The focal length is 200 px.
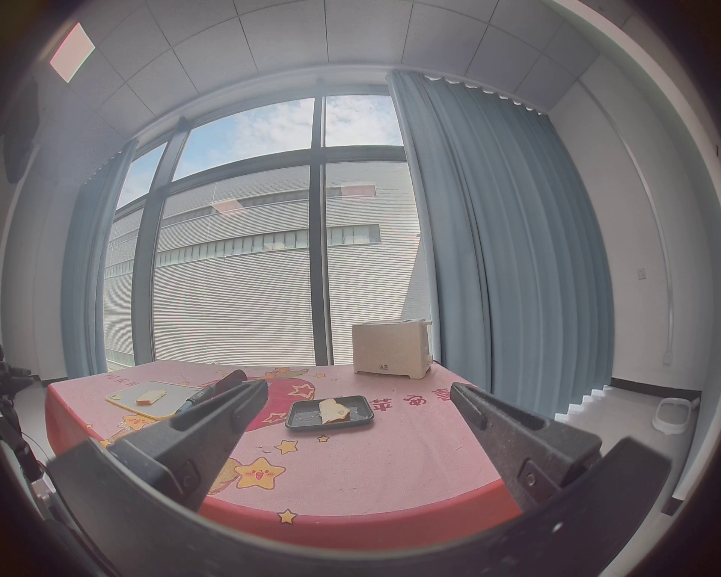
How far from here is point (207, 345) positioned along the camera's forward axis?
103.6 centimetres

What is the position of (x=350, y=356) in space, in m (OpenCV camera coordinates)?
(-0.054, 0.361, 1.029)

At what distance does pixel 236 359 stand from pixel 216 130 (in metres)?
1.890

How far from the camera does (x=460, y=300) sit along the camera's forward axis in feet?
2.736

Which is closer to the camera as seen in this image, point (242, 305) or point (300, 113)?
point (242, 305)

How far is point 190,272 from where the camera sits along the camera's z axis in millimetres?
1072

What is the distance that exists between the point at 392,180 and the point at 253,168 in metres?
0.946

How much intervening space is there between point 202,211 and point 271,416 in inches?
58.01

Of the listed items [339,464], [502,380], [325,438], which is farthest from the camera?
[502,380]

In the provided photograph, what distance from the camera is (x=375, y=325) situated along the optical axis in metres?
0.577

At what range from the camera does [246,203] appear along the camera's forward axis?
1115 millimetres

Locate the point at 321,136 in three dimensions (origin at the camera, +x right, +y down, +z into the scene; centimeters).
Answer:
(-26.1, -102.4, 109.8)

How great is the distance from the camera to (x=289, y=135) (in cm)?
115.0

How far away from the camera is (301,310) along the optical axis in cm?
105.9

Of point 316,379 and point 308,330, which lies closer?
point 316,379

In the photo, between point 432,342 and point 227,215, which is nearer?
point 432,342

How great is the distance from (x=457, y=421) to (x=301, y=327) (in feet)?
3.020

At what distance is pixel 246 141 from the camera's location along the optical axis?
45.32 inches

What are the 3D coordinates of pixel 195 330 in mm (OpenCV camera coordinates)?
(-1077, 265, 1043)

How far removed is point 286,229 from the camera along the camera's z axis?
109.8 cm

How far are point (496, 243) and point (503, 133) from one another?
980 mm

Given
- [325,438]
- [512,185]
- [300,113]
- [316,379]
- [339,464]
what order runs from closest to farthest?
[339,464] < [325,438] < [316,379] < [512,185] < [300,113]

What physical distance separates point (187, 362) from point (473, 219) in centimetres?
155.1
